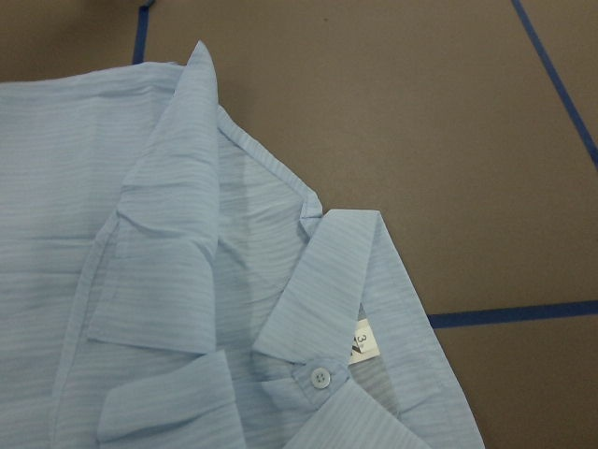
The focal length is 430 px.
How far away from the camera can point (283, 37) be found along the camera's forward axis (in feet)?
1.41

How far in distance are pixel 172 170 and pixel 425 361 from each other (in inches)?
8.99

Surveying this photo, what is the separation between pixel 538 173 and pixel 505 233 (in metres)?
0.07

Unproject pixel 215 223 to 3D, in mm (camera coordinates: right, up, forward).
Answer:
(-63, 0, 322)

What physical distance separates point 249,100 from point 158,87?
8.3 cm

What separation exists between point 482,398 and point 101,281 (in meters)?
0.26

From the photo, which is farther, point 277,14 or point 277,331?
point 277,14

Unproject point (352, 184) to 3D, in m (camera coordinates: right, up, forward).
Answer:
(0.042, 0.031, 0.347)

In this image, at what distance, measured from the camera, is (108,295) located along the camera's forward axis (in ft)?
0.95

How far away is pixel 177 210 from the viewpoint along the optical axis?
0.32 metres

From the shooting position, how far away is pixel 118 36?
0.42 meters

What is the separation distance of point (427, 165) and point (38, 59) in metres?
0.37

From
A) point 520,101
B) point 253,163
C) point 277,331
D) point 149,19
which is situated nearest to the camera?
point 277,331

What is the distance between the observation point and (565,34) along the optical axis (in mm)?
450

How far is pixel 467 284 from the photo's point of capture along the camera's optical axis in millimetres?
309

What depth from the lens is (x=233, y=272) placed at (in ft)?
1.00

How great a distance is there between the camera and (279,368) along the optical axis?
0.27 metres

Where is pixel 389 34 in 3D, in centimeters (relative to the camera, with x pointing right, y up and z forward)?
(9.0, 19.2, 43.8)

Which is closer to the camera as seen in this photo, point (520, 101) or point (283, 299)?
point (283, 299)

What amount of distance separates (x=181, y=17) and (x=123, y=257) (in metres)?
0.27

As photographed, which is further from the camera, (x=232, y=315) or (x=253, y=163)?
(x=253, y=163)

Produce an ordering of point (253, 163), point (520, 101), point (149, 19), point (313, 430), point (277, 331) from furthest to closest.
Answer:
1. point (149, 19)
2. point (520, 101)
3. point (253, 163)
4. point (277, 331)
5. point (313, 430)

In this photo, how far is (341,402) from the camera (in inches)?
10.32
